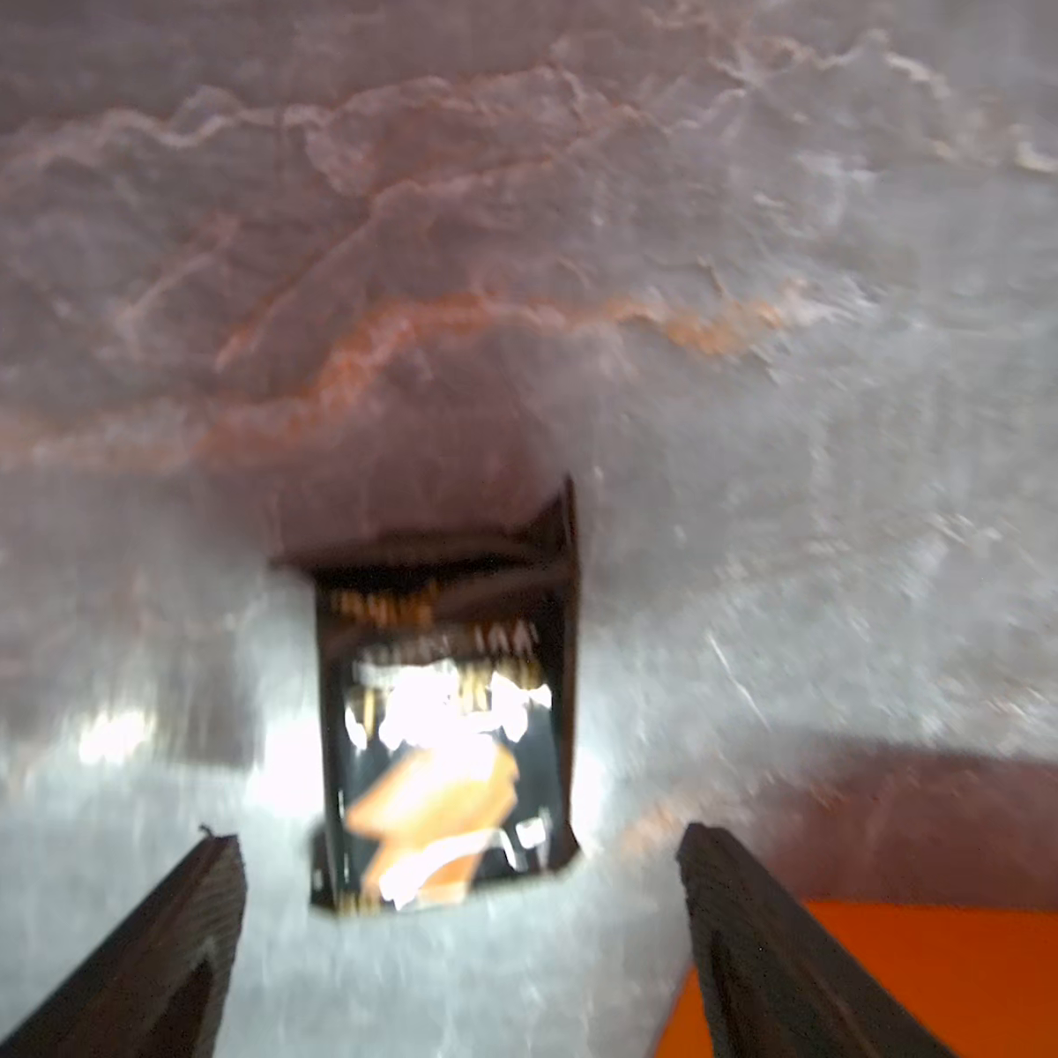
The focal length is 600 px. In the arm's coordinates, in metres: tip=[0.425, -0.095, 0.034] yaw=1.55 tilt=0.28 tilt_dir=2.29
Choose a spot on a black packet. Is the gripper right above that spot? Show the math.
Black packet: at (444, 611)
Where the gripper would land: (457, 828)
Gap right in the picture ≈ -0.003 m
Gap up in the picture ≈ 0.040 m
Picture right, in the arm's axes = (cos(yaw), sin(yaw)) = (cos(1.55), sin(1.55)) = (0.021, 1.000)
Picture up, in the arm's axes = (-sin(yaw), cos(yaw)) = (-1.000, 0.021)
Move = gap right × picture right + gap up × picture up = -0.003 × (0.021, 1.000) + 0.040 × (-1.000, 0.021) = (-0.040, -0.002) m
New position = tip + move = (0.425, -0.095) + (-0.040, -0.002) = (0.385, -0.097) m
Distance to move = √((-0.040)² + (-0.002)²) = 0.040 m
Lined up (within 0.02 m)? 0.040 ≥ 0.02, so no
